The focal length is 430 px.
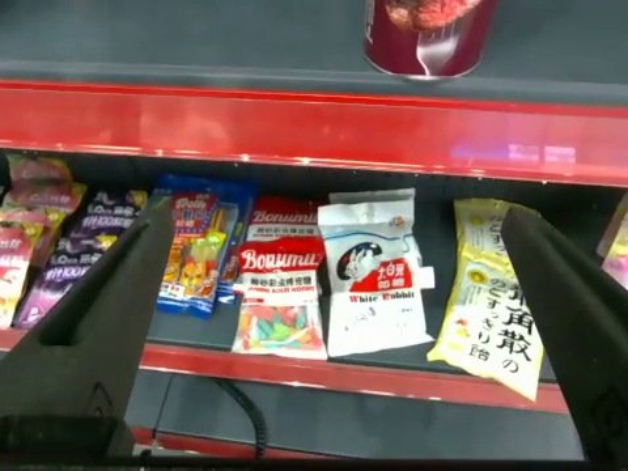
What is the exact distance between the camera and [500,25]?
0.847 feet

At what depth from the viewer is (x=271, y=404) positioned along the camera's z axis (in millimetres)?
901

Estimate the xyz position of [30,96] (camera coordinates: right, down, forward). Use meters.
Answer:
(-0.164, -0.081, 0.244)

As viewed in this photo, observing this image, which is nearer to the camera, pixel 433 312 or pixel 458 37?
pixel 458 37

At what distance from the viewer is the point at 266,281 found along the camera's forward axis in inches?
23.53

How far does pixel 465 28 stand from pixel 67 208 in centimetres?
70.4

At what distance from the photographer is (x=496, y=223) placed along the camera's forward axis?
0.68 meters

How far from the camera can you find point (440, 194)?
710 mm

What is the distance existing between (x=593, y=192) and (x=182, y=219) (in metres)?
0.64

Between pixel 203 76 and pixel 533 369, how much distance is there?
51.6 centimetres

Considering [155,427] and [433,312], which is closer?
[433,312]

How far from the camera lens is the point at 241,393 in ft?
2.99

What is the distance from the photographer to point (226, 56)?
0.25m

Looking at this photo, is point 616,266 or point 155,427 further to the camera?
point 155,427

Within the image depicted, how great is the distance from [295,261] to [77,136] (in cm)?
38.1

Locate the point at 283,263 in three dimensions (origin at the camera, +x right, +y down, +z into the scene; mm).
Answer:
(-43, 40, 601)

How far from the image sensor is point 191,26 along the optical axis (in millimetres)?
279

